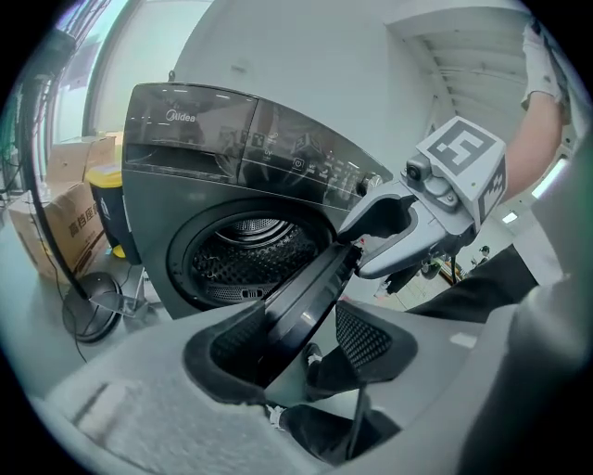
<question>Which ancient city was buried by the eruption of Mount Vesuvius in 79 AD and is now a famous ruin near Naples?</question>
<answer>The Roman city of Pompeii was buried by that eruption.</answer>
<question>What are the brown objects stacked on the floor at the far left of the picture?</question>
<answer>Cardboard boxes</answer>
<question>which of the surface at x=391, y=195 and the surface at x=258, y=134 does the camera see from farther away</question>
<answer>the surface at x=258, y=134</answer>
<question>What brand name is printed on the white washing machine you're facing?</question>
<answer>The washing machine is dark grey, not white; it says Midea.</answer>
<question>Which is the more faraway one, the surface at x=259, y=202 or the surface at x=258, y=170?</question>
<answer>the surface at x=259, y=202</answer>
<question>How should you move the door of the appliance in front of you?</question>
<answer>Hold it by its edge and swing it gently along its hinge without forcing it.</answer>
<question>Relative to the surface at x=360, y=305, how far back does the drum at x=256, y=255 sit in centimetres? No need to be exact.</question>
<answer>39 centimetres</answer>
